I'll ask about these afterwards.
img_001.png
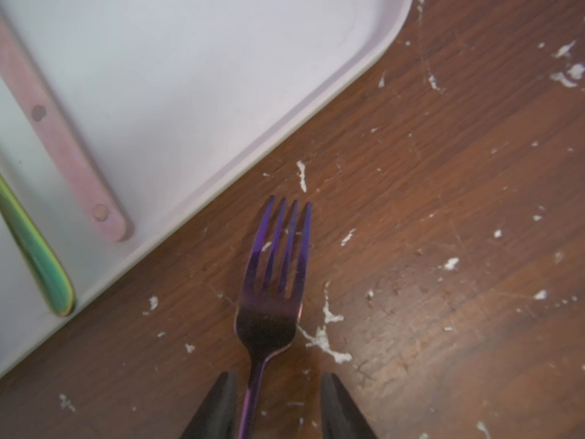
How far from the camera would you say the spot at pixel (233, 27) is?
0.119m
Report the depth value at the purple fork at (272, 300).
0.100m
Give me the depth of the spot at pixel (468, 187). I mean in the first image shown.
0.119m
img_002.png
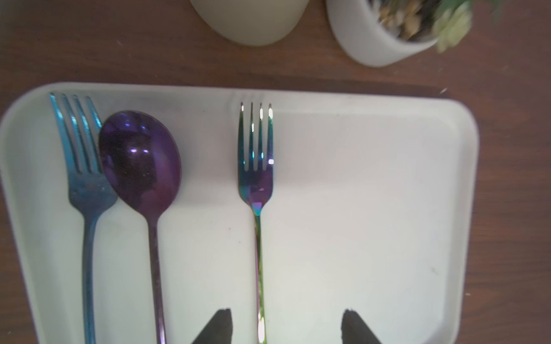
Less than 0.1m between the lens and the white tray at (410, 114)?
No
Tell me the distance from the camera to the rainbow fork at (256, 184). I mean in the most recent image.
0.150m
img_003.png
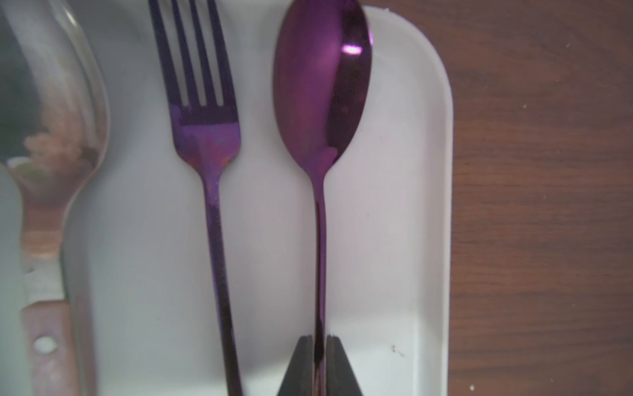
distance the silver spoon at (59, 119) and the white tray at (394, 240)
0.129m
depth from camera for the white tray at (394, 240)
0.106m
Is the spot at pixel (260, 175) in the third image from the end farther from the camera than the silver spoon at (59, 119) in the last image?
Yes
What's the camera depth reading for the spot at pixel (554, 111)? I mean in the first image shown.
0.124m
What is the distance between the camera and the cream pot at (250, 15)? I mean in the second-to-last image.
0.116m
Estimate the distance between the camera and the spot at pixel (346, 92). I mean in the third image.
0.085m
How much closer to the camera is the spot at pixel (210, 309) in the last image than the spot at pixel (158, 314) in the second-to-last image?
0.049m
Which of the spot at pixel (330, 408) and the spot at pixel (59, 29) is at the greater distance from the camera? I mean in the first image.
The spot at pixel (59, 29)
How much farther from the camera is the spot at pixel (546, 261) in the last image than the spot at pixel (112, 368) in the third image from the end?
0.035m
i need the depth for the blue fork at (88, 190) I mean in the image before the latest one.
0.125m
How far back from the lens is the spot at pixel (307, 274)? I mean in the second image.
0.164m
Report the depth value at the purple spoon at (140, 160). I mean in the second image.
0.119m
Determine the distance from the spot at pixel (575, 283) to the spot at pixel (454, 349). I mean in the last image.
0.100m
